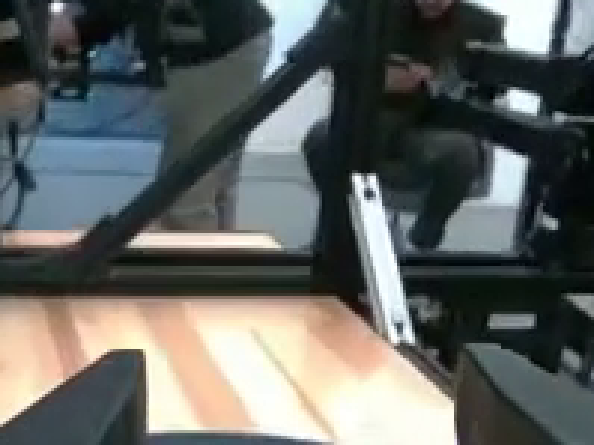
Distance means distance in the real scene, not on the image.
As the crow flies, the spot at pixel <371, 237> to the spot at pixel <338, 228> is 48 mm.
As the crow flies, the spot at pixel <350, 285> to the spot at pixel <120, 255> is 202 mm.
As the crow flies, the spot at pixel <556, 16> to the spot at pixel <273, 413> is 2829 mm.
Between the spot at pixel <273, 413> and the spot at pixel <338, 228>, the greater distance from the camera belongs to the spot at pixel <338, 228>.
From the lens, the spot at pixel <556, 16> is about 3186 mm away.
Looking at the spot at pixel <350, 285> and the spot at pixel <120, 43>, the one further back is the spot at pixel <120, 43>.
